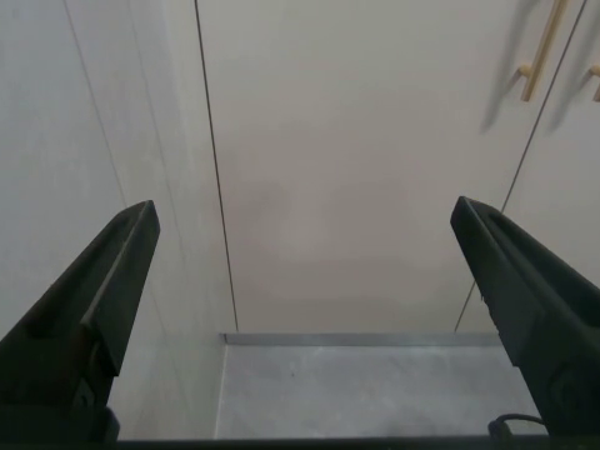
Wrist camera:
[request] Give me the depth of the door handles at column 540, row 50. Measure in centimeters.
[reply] 43.5
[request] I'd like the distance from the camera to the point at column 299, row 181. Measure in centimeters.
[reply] 53.2
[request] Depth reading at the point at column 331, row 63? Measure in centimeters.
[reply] 43.8
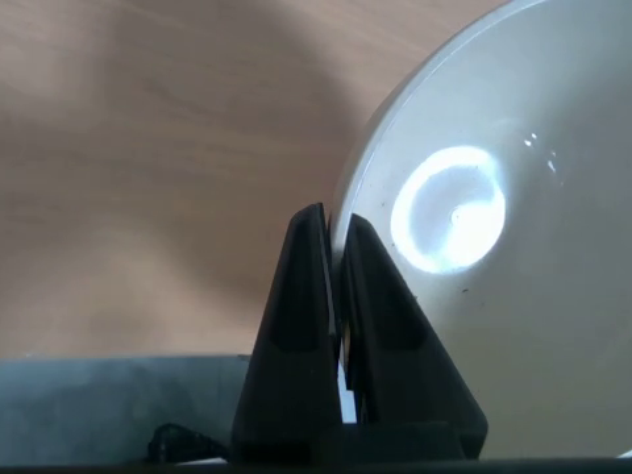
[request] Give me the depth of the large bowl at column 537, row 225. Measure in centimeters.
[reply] 17.4
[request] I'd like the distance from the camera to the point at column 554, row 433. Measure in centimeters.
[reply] 14.7
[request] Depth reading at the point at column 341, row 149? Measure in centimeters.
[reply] 23.1
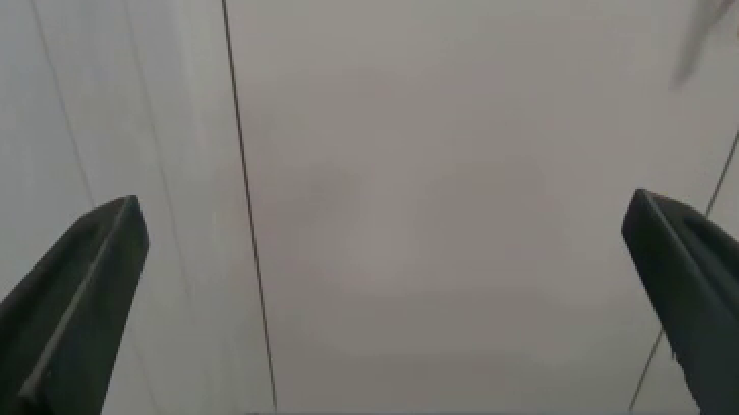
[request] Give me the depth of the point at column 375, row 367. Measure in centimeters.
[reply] 68.3
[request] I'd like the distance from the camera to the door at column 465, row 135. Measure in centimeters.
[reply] 52.1
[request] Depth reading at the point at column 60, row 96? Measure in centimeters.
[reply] 25.4
